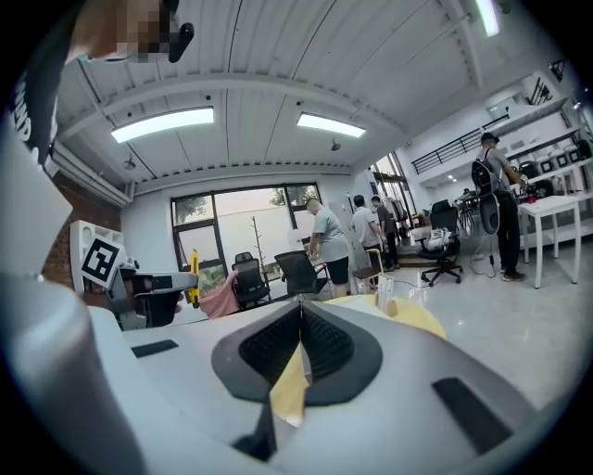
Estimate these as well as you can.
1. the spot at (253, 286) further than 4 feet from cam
Yes
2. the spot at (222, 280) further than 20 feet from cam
No
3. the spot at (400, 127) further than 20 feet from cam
No
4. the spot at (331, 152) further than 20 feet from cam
No
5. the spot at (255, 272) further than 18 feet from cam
No
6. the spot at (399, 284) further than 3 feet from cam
Yes
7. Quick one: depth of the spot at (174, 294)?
0.6 feet
